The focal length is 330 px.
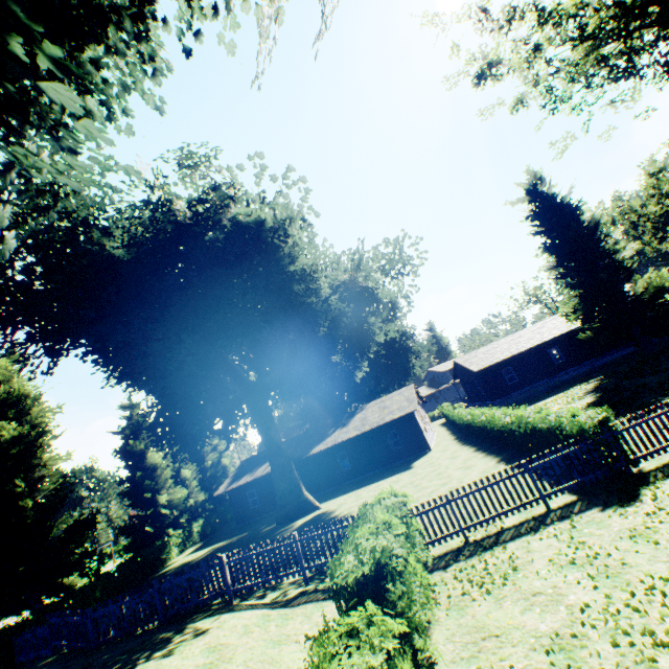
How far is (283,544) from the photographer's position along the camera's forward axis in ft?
34.8

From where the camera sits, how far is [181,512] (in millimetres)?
33562

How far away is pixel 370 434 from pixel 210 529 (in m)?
21.4

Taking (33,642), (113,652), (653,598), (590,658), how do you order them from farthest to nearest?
1. (33,642)
2. (113,652)
3. (653,598)
4. (590,658)

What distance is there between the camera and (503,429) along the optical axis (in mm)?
17188

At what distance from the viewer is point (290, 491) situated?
24625 millimetres

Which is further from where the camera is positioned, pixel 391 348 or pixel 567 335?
pixel 391 348

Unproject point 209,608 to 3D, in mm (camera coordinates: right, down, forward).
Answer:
(-3912, 8594, 10477)

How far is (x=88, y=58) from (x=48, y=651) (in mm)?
20781

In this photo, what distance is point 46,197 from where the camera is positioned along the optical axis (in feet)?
43.6

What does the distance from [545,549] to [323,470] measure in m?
24.7

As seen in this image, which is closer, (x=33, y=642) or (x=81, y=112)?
(x=81, y=112)

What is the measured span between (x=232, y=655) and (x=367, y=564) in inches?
166

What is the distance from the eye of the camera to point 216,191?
67.1 ft

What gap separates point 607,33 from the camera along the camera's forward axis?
12336mm

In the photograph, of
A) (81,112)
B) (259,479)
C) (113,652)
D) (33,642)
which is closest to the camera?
(81,112)

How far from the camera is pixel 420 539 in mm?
8906

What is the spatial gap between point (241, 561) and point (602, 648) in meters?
9.44

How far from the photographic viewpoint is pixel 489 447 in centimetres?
2005

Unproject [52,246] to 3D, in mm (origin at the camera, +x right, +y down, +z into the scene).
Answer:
(-12093, -3792, 14359)

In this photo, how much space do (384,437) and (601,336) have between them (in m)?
21.3

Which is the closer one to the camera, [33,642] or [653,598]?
[653,598]

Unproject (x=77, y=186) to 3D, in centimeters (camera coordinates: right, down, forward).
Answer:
(-494, -285, 644)
